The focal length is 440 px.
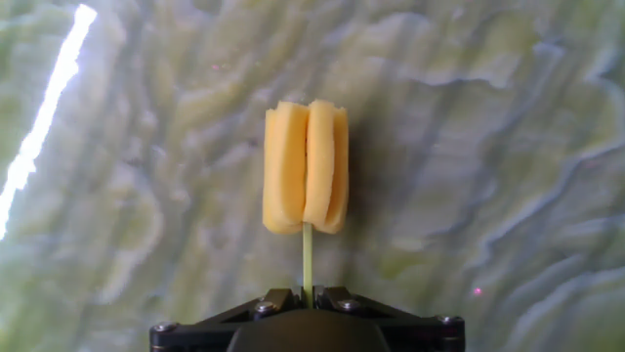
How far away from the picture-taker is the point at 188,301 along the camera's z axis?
239 mm
